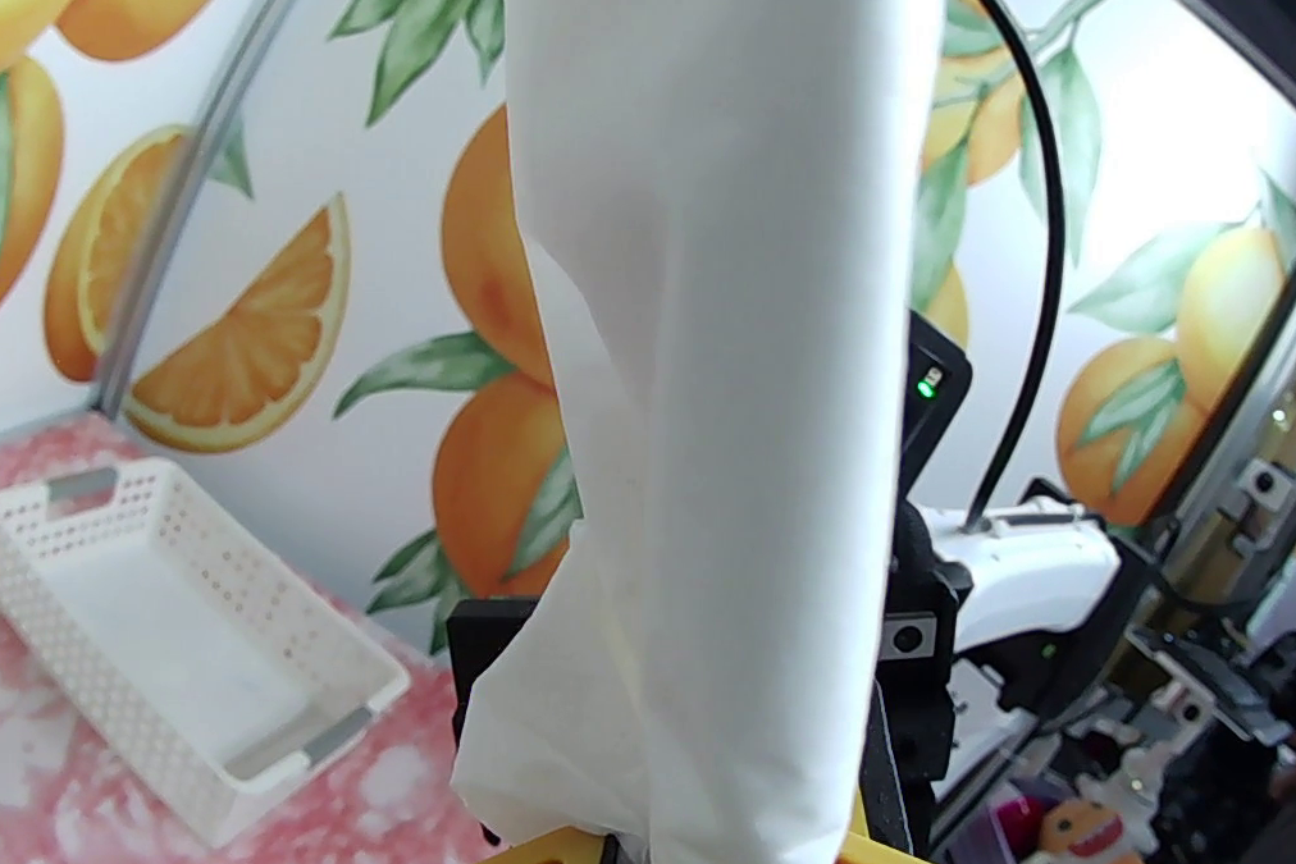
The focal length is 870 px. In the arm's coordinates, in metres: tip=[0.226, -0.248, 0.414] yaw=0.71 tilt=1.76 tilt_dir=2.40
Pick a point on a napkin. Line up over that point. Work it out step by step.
Napkin: at (713, 307)
Where the gripper would land: below the image
Offset right in the image ≈ -0.027 m
Offset up in the image ≈ -0.023 m, after correcting for the viewing angle (in raw pixels, the point is above the landing spot)
Image right, in the arm's axes = (cos(yaw), sin(yaw)) = (cos(0.71), sin(0.71)) = (0.758, 0.652)
Image up, in the arm's axes = (-sin(yaw), cos(yaw)) = (-0.652, 0.758)
Move = offset right * image right + offset up * image up = -0.027 * (0.758, 0.652) + (-0.023) * (-0.652, 0.758) = (-0.005, -0.035) m
New position = tip + move = (0.226, -0.248) + (-0.005, -0.035) = (0.221, -0.283) m
Distance to move = sqrt((-0.005)^2 + (-0.035)^2) = 0.035 m
Lined up already (within 0.02 m)? 0.035 >= 0.02, so no
